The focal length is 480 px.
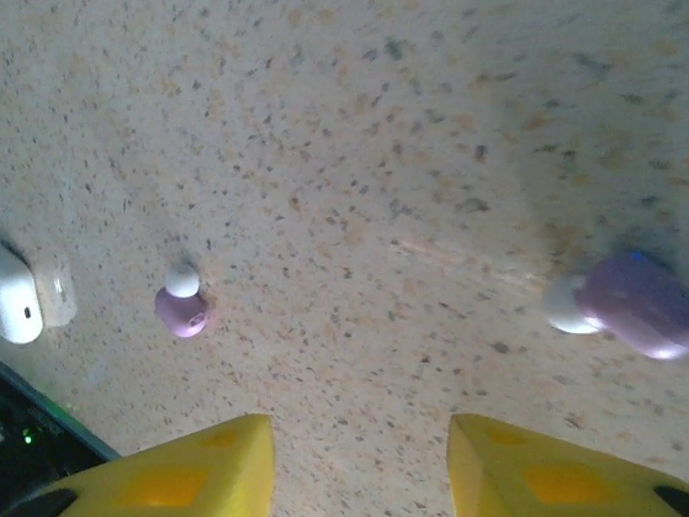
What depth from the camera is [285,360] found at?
0.171 meters

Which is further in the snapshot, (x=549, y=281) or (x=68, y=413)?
(x=68, y=413)

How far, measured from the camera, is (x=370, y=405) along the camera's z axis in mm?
154

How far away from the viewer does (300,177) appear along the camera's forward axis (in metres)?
0.134

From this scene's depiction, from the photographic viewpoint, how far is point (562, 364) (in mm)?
110

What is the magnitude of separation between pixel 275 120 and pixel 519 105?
6.5 cm

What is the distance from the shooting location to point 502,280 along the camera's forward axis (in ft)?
0.364

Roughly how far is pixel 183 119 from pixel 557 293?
0.394ft

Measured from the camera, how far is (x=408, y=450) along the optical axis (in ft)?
0.501

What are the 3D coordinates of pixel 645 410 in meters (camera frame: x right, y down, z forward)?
(0.066, 0.033, 0.103)

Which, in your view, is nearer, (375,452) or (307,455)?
(375,452)

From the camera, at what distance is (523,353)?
0.378ft

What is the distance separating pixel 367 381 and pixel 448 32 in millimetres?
101

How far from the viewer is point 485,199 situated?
0.106 metres

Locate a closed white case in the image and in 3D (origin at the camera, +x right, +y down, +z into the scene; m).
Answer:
(4, 291), at (-0.187, 0.018, 0.266)

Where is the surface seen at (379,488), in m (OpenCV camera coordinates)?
(0.012, 0.081, 0.169)

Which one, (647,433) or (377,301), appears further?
(377,301)

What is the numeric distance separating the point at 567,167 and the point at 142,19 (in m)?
0.129
